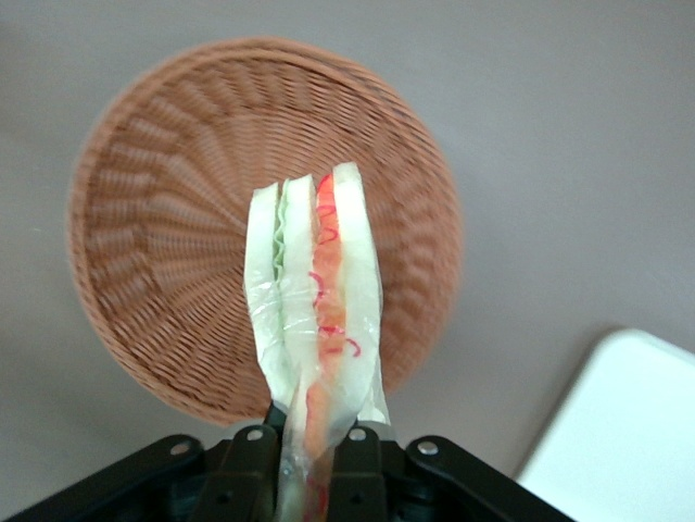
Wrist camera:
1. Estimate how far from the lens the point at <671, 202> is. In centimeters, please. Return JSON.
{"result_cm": 35.5}
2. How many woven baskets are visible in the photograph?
There is one woven basket.
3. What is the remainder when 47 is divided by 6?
Five
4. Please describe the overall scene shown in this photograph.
A black gripper holds a sandwich in clear plastic wrapping above a round, brown woven basket. The basket rests on a plain grey surface. Part of a white object with a rounded corner is visible at the lower right.
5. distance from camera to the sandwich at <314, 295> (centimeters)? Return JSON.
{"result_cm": 15.2}
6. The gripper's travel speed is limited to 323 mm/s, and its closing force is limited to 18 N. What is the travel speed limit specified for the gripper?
The travel speed limit is 323 mm/s.
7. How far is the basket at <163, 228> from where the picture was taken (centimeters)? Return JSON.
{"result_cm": 35.4}
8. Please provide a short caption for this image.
Gripper holding a wrapped sandwich over a basket
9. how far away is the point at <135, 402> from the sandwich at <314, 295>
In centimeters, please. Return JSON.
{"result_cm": 33.0}
